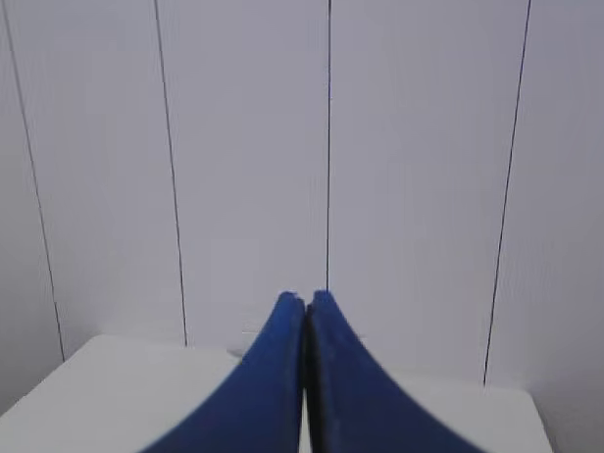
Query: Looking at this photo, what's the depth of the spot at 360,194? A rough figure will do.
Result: 108 centimeters
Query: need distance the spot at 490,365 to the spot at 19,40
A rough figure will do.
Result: 137 centimeters
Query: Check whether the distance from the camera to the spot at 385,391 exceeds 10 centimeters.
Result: no
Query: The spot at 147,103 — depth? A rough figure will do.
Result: 113 centimeters
